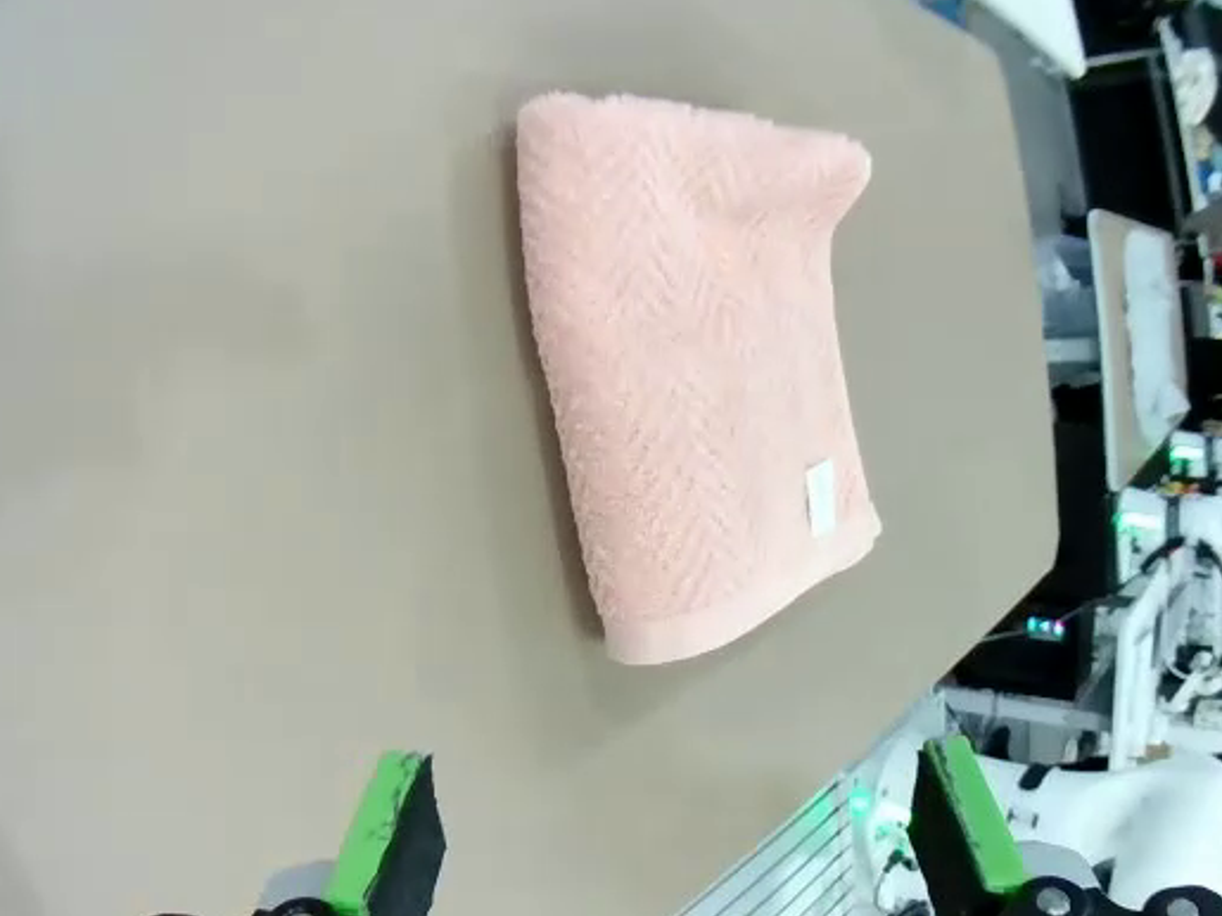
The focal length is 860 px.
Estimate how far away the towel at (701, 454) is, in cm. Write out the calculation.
Actual size ≈ 24.3 cm
Opposite edges: (690, 108), (708, 651)
Size in the image = √((708 - 690)² + (651 - 108)²) = 543 px
Depth = focal length × actual size / size in the image = 860 × 24.3 / 543 = 38.5 cm
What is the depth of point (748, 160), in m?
0.378
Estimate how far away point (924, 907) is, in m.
1.014
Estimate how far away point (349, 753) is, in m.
0.308
